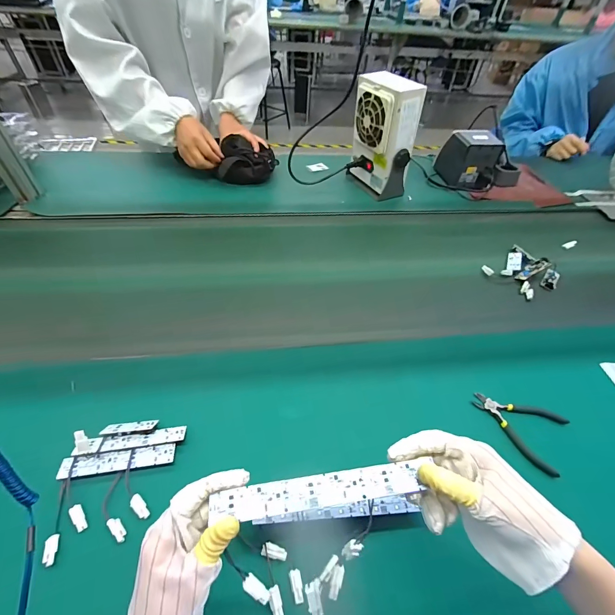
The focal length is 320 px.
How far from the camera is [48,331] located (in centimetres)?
66.5

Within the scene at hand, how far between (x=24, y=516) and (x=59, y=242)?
58.6 cm

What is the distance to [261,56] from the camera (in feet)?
3.095

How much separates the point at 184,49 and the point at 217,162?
1.122 ft

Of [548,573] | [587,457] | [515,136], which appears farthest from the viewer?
[515,136]

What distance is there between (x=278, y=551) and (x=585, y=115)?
1.691m

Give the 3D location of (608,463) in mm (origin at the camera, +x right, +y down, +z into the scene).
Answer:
(534, 276, 563)

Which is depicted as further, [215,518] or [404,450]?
[404,450]

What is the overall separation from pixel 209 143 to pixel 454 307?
771mm

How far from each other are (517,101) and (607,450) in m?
1.349

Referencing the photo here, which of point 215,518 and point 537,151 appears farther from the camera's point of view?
point 537,151

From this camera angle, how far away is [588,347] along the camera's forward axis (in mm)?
603

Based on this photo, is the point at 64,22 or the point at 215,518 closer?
the point at 215,518

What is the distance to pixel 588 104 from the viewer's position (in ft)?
3.951

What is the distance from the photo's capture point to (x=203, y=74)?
931 millimetres

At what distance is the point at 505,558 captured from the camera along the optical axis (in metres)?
0.261

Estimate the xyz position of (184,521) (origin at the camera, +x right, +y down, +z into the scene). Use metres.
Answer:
(-0.094, 0.165, 0.244)

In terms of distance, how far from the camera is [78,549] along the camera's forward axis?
34.2 cm

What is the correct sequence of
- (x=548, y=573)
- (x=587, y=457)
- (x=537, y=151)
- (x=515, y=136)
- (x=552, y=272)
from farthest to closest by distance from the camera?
(x=515, y=136) > (x=537, y=151) > (x=552, y=272) > (x=587, y=457) > (x=548, y=573)

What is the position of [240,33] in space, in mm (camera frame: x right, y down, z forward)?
(-186, -761, 883)

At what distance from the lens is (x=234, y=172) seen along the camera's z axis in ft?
2.738

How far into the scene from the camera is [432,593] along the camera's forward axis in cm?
41.5

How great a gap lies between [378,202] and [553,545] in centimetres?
77.1
